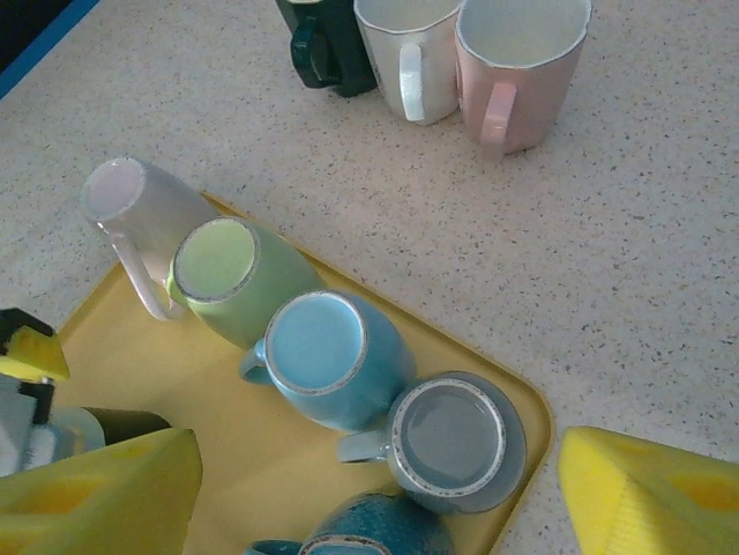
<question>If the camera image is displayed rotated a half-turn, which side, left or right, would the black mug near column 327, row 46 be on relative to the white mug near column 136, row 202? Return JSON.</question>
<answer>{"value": "left"}</answer>
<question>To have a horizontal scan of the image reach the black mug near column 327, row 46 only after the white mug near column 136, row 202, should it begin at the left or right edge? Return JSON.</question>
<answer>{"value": "left"}</answer>
